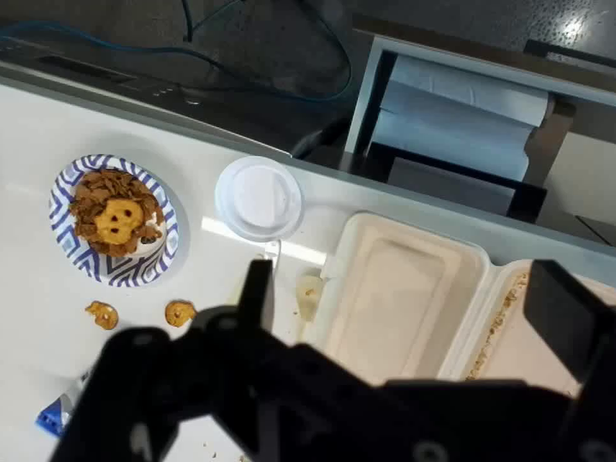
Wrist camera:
- proximity winner the point at x=346, y=70 vs the point at x=539, y=271: point at x=539, y=271
- the point at x=395, y=313 vs the point at x=514, y=389 depth delta (cm): 41.8
- the point at x=405, y=57 camera depth (cm): 59.4
- the point at x=24, y=169 distance from viewpoint (cm): 55.5
- camera range to the point at x=220, y=213 (cm): 50.3
